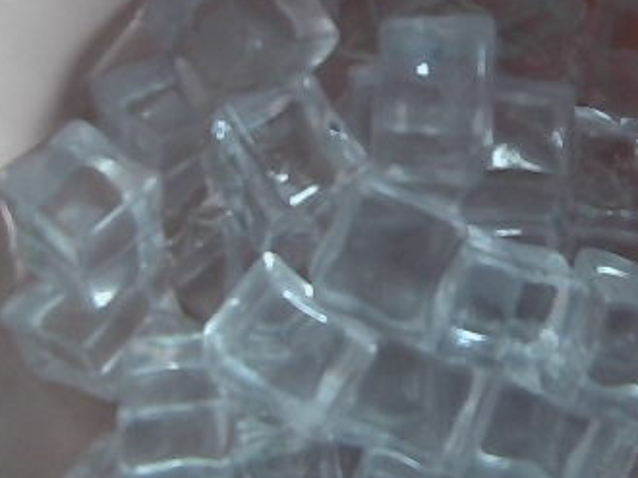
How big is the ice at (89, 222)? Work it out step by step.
Actual span: about 3.0 cm
Endpoints: (37, 150), (133, 283)
Span in the image = sqrt((133 - 37)^2 + (283 - 150)^2) = 164 px
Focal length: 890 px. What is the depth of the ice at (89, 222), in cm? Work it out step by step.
Depth = focal length * actual span / span in the image = 890 * 3.0 / 164 = 16.3 cm
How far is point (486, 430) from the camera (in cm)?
16.3
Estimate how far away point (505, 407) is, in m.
0.162
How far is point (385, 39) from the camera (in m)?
0.158
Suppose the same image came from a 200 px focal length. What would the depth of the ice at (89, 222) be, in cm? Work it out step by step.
Depth = focal length * actual span / span in the image = 200 * 3.0 / 164 = 3.7 cm
